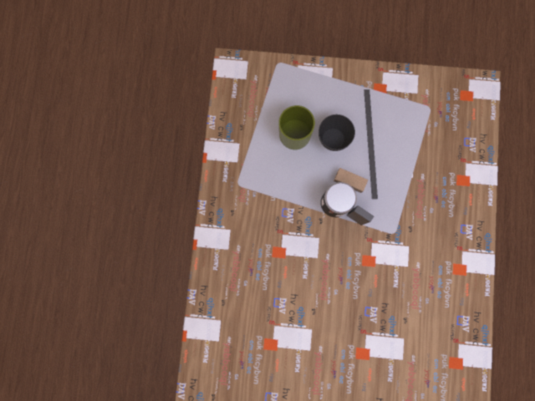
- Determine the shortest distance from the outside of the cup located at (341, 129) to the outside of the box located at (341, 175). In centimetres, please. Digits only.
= 4
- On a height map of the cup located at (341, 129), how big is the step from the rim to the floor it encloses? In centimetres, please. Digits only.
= 7
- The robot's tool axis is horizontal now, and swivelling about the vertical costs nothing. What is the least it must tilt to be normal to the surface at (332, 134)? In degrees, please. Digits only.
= 89
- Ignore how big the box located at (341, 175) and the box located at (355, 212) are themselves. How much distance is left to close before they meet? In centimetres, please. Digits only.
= 5
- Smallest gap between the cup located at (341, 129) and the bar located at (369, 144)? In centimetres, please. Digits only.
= 6
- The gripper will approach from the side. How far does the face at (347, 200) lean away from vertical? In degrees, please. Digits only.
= 90
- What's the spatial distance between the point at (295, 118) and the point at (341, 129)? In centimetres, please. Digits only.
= 12
